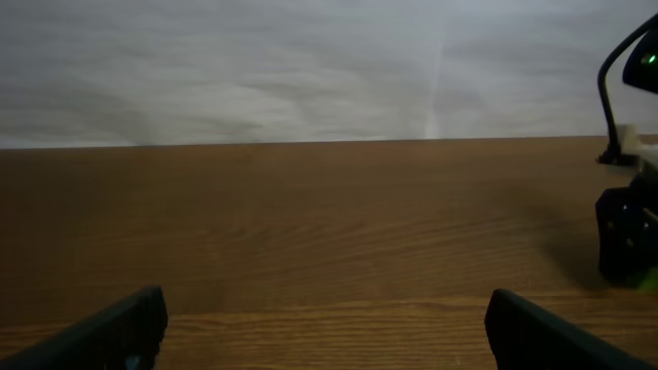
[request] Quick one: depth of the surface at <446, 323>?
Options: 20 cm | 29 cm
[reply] 29 cm
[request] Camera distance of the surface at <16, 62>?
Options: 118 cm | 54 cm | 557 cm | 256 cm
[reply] 54 cm
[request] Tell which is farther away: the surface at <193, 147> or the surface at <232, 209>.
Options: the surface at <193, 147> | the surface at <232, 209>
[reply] the surface at <193, 147>
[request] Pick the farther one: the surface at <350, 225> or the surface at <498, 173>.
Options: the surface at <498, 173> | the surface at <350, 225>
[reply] the surface at <498, 173>
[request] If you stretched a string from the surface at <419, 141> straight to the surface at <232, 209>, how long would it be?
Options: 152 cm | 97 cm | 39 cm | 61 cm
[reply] 39 cm
